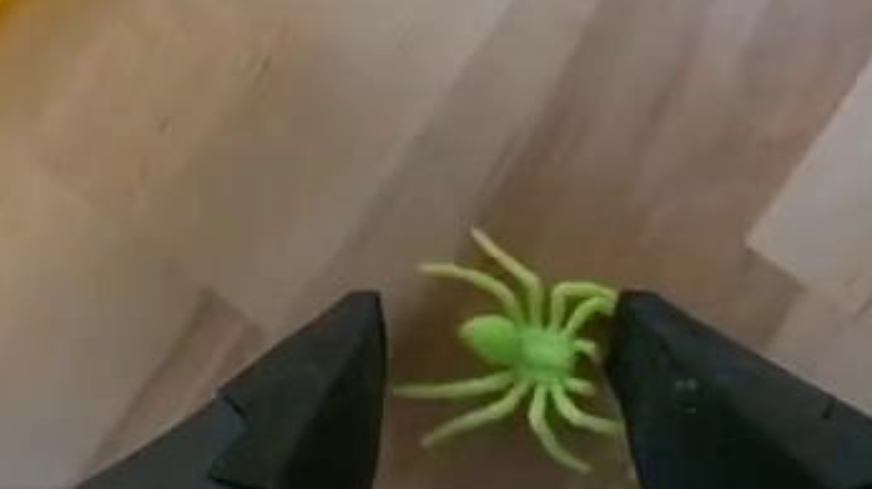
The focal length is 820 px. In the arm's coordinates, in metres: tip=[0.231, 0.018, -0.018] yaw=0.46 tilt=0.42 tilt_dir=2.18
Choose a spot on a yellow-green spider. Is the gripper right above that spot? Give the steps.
Yellow-green spider: at (507, 351)
Where the gripper would land: (514, 336)
Offset right in the image ≈ -0.001 m
Offset up in the image ≈ -0.002 m
Image right, in the arm's axes = (cos(yaw), sin(yaw)) = (cos(0.46), sin(0.46)) = (0.896, 0.444)
Image up, in the arm's axes = (-sin(yaw), cos(yaw)) = (-0.444, 0.896)
Move = offset right · image right + offset up · image up = -0.001 · (0.896, 0.444) + (-0.002) · (-0.444, 0.896) = (0.000, -0.002) m
Goal = tip + move = (0.231, 0.018) + (0.000, -0.002) = (0.231, 0.016) m
Length of the move = √(0.000² + (-0.002)²) = 0.002 m
Lined up (within 0.02 m)? 0.002 < 0.02, so yes
